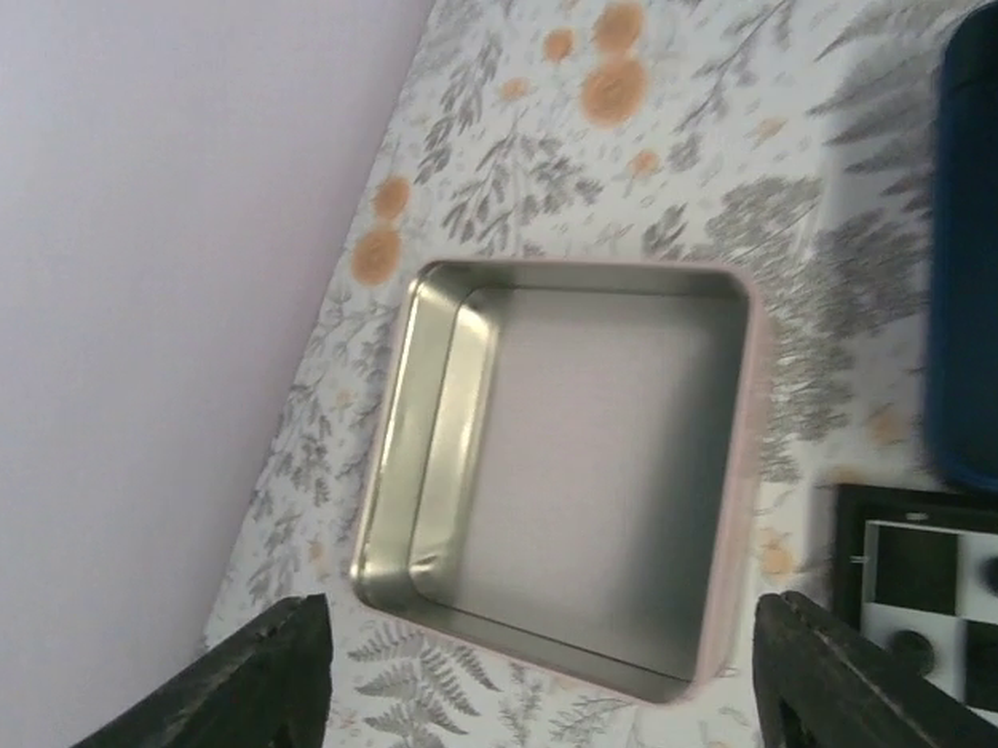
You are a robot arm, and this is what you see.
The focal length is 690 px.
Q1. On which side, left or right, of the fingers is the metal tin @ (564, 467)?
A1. right

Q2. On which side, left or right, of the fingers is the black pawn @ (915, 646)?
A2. right

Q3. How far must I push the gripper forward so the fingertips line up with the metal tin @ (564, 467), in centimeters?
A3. 24.6 centimeters

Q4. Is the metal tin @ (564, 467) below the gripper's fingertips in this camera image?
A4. no

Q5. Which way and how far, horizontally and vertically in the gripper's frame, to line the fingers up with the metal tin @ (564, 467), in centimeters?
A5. right 1.5 centimeters and down 12.7 centimeters

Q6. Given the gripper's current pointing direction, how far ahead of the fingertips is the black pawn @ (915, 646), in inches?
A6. 5.1 inches

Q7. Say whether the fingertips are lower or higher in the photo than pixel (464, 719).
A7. higher

